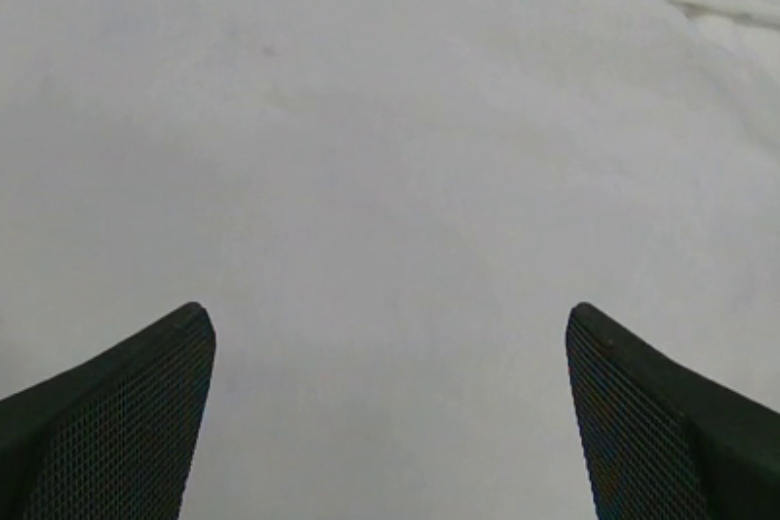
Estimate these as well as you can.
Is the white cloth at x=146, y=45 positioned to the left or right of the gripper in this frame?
Left

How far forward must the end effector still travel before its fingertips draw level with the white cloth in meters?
Approx. 0.15 m

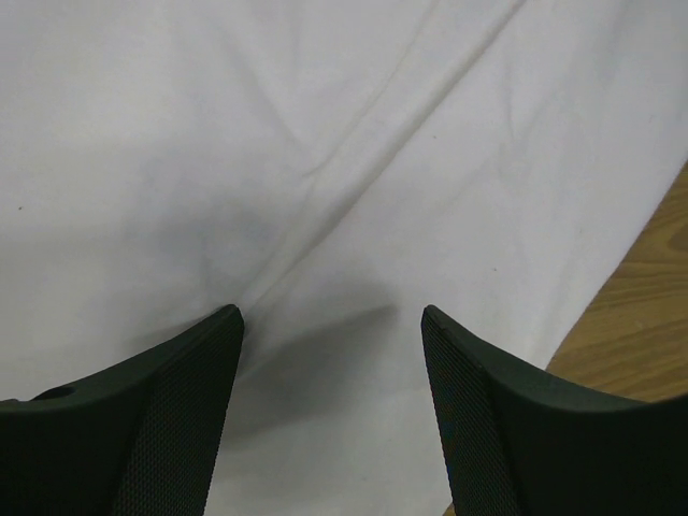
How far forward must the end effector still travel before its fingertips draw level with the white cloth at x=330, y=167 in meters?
Approx. 0.05 m

